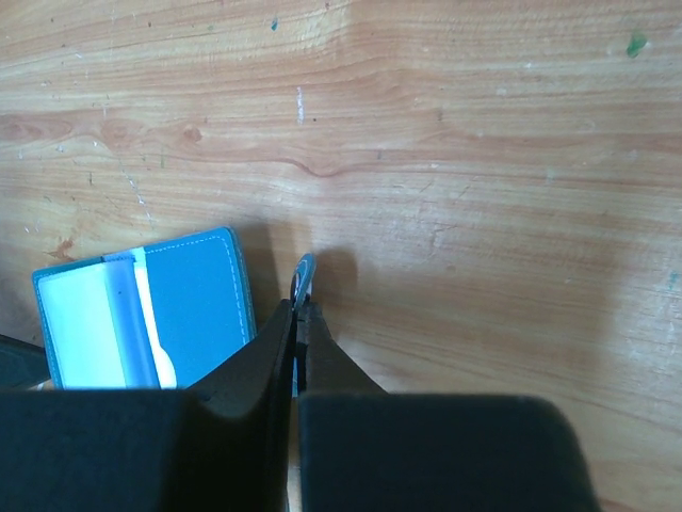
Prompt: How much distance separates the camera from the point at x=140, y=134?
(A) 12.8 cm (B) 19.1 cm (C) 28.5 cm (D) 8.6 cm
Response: (B)

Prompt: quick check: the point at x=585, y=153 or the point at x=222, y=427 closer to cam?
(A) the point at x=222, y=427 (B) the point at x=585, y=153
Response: (A)

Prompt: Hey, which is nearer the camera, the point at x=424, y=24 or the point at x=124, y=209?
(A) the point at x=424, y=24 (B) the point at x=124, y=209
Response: (A)

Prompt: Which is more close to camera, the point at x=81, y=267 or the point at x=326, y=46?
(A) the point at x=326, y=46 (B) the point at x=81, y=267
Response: (A)

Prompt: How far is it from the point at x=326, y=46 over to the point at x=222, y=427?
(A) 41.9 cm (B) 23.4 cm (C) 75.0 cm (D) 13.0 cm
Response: (D)

